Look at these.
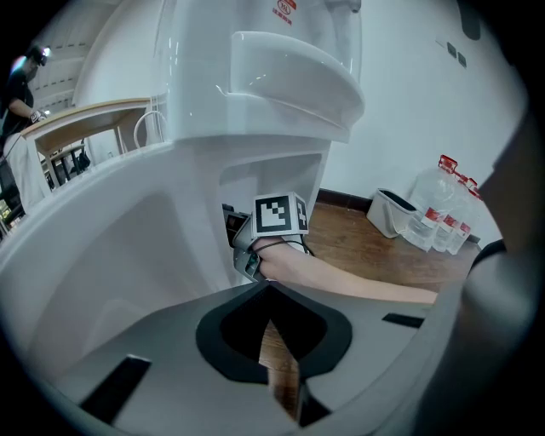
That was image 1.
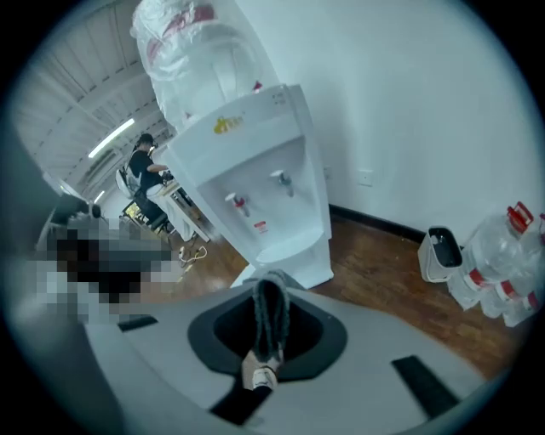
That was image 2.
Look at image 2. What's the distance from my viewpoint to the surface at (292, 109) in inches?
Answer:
7.2
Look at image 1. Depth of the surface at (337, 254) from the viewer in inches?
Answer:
19.0
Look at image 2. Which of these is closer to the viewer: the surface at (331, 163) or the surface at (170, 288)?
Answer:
surface at (331, 163)
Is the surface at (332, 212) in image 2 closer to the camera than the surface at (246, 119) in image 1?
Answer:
no
